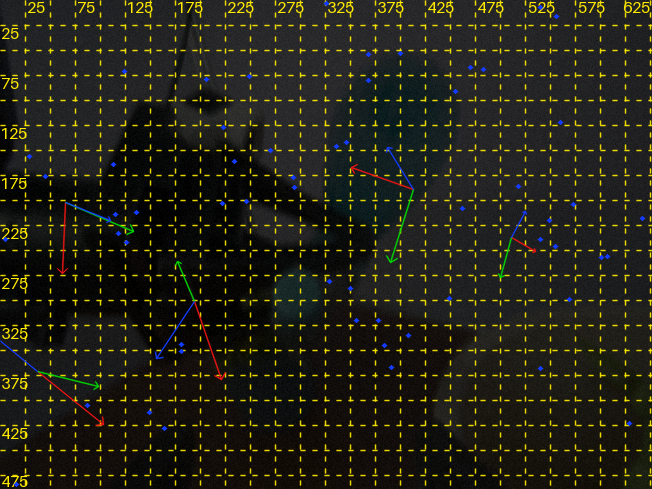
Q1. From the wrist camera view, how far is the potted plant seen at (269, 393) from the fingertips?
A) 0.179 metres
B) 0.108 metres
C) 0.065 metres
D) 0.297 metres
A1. D

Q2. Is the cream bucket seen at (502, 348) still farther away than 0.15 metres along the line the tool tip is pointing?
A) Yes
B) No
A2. B

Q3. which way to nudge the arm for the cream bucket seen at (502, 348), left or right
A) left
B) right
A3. B

